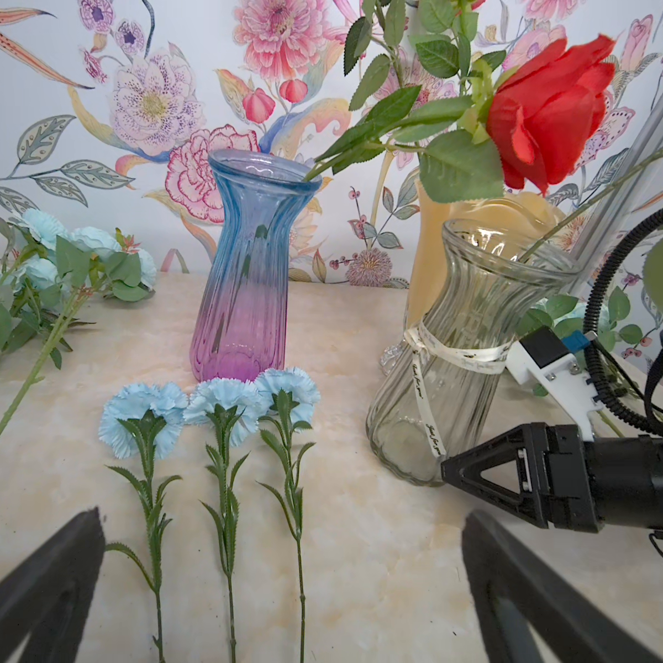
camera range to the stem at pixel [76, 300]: 42cm
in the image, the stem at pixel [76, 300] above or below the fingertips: above
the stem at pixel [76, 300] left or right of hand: left
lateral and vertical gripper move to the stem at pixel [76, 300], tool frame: 23cm left, then 8cm down
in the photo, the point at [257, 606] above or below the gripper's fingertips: below
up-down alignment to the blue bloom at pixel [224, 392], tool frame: 11cm down
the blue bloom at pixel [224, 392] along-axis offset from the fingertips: 20cm
